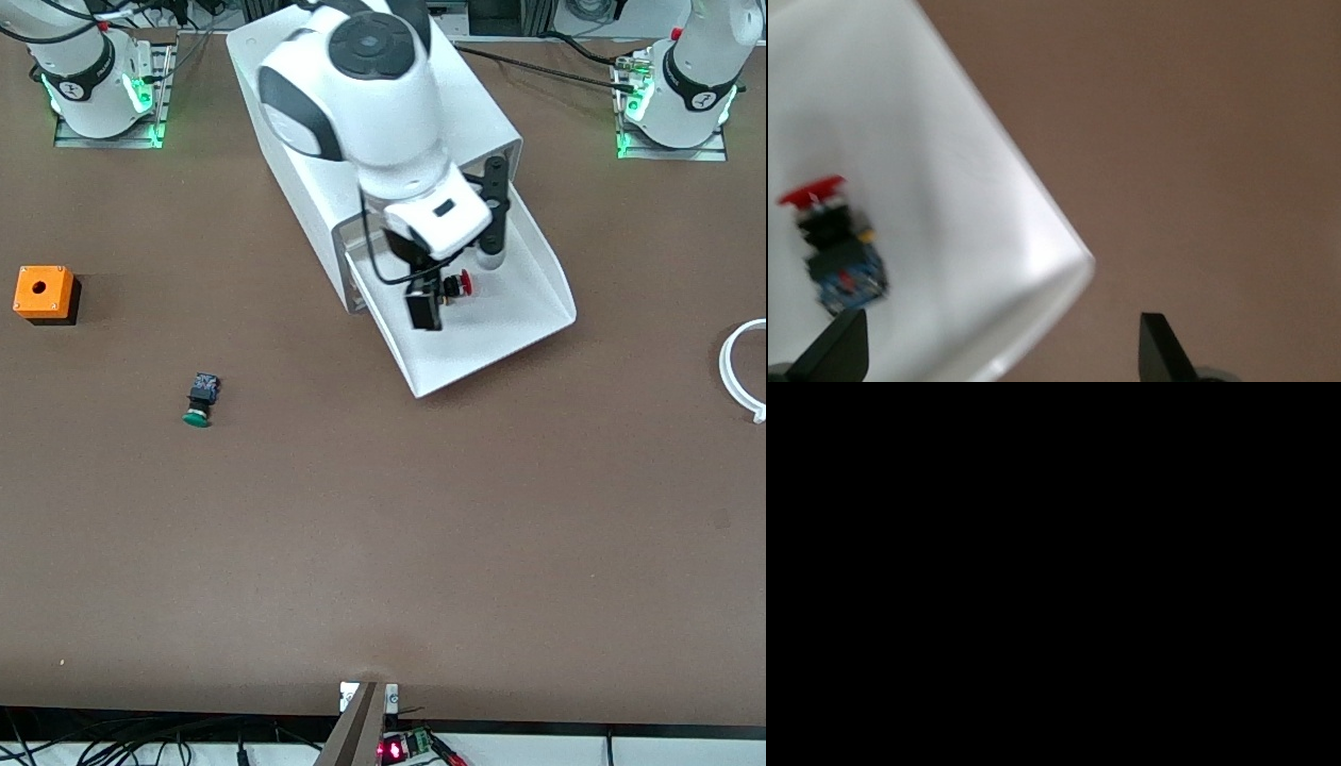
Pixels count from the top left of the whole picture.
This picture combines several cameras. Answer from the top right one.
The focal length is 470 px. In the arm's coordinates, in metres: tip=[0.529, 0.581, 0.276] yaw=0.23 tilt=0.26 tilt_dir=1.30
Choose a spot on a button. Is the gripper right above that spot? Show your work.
Button: at (832, 237)
Spot straight below the gripper: (992, 268)
Offset right in the picture: about -0.101 m
Offset up in the picture: about 0.024 m
Picture right, in the arm's axes = (cos(yaw), sin(yaw)) = (cos(0.23), sin(0.23)) = (0.974, 0.228)
Picture up, in the arm's axes = (-sin(yaw), cos(yaw)) = (-0.228, 0.974)
Move = offset right * picture right + offset up * picture up = -0.101 * (0.974, 0.228) + 0.024 * (-0.228, 0.974) = (-0.104, 0.000) m
New position = tip + move = (0.529, 0.581) + (-0.104, 0.000) = (0.425, 0.581) m
Length of the move = sqrt((-0.104)^2 + 0.000^2) = 0.104 m
Lined up (within 0.02 m)? 0.104 >= 0.02, so no
